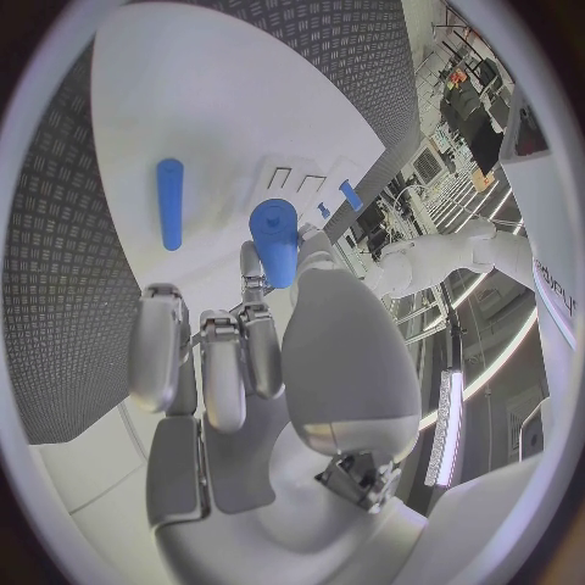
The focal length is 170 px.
the spot at pixel [190, 184] range from camera = 9cm
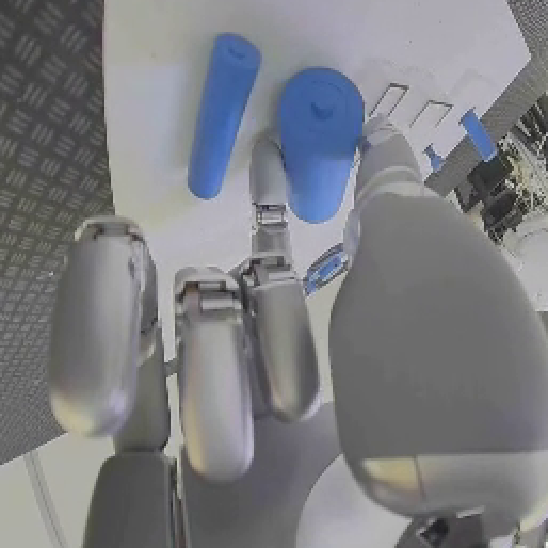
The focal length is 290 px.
the thinner blue rod near [222, 114] range from camera = 8cm
